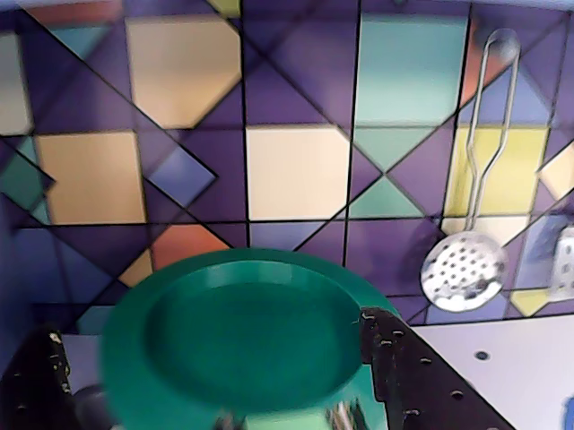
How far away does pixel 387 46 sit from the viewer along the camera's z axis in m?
0.331

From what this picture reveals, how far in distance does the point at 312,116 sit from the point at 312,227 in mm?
75

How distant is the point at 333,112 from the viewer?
34.7 centimetres

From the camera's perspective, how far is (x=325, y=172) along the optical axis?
365 millimetres

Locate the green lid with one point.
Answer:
(242, 340)

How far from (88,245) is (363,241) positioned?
0.593 ft

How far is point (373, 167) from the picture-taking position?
367 mm

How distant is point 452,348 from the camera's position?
1.359ft

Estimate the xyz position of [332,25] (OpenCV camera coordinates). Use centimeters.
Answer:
(1.4, -10.4, 32.3)

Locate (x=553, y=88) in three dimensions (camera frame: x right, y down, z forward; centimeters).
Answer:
(15.2, -7.7, 35.3)

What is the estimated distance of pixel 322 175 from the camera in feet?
1.201

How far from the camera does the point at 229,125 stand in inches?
13.58

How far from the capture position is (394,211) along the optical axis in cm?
38.4

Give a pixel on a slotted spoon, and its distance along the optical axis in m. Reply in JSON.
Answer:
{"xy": [464, 278], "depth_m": 0.391}

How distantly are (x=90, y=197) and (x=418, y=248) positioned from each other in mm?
217

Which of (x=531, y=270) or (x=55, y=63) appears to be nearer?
(x=55, y=63)

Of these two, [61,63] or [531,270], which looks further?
[531,270]

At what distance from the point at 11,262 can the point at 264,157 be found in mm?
182
